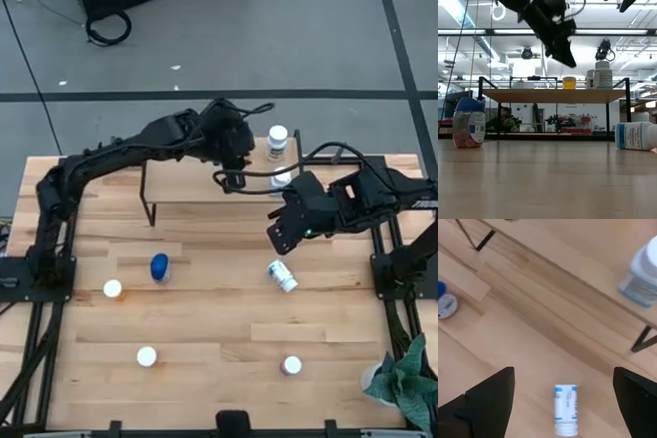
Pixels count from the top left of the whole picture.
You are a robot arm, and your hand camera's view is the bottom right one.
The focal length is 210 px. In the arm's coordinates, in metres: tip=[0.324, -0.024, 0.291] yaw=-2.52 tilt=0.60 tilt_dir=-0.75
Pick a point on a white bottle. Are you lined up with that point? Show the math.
White bottle: pixel (566, 410)
Going straight down, the gripper lands at: (572, 383)
Error right in the image: about -0.010 m
Error up in the image: about -0.042 m
Image right, in the arm's axes = (cos(yaw), sin(yaw)) = (cos(-2.52), sin(-2.52)) = (-0.813, -0.582)
Image up, in the arm's axes = (-sin(yaw), cos(yaw)) = (0.582, -0.813)
Move = error right * image right + error up * image up = -0.010 * (-0.813, -0.582) + (-0.042) * (0.582, -0.813) = (-0.016, 0.040) m
Target = tip + move = (0.324, -0.024) + (-0.016, 0.040) = (0.308, 0.016) m
Distance to move = sqrt((-0.016)^2 + 0.040^2) = 0.043 m
Lined up (within 0.02 m)? 0.043 >= 0.02, so no
